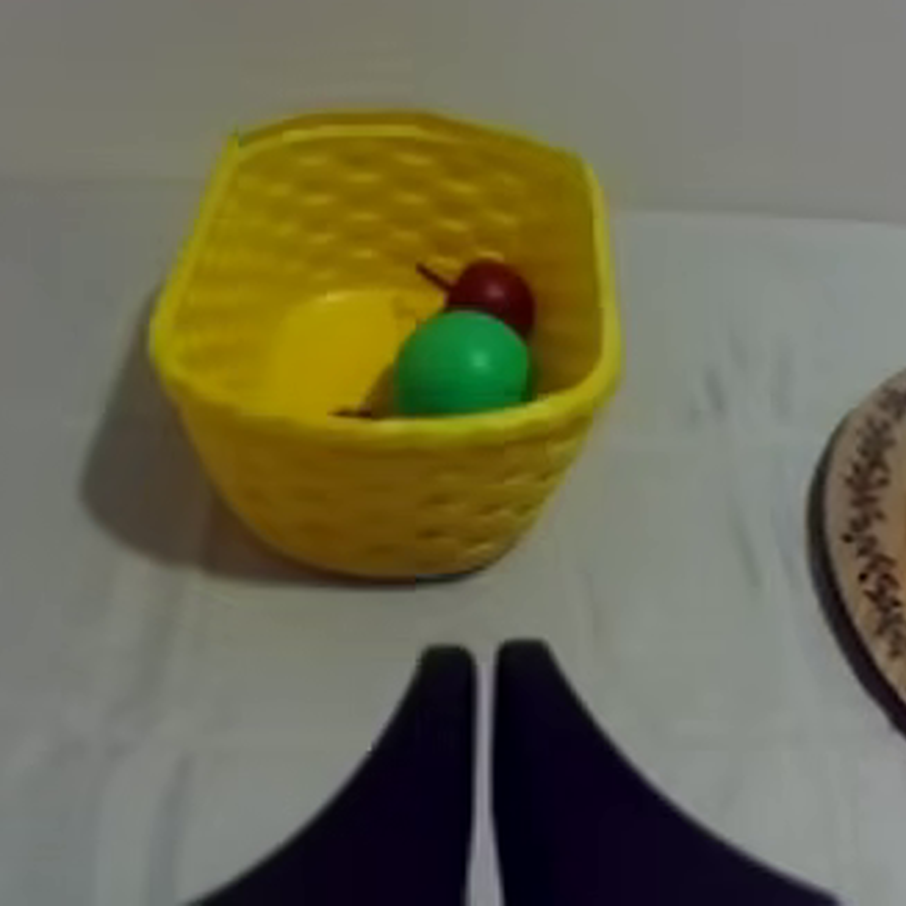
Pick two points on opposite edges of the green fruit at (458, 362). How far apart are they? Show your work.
True span ≈ 6.2 cm
Endpoints: (397, 362), (530, 362)
Span in the image = 530 - 397 = 133 px
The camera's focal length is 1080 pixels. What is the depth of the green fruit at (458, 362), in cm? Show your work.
Depth = focal length * true span / span in the image = 1080 * 6.2 / 133 = 50.3 cm
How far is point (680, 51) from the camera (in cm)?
65.2
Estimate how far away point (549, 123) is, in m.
0.687
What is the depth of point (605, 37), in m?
0.648
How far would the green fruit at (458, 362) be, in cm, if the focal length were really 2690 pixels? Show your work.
Depth = focal length * true span / span in the image = 2690 * 6.2 / 133 = 125.4 cm
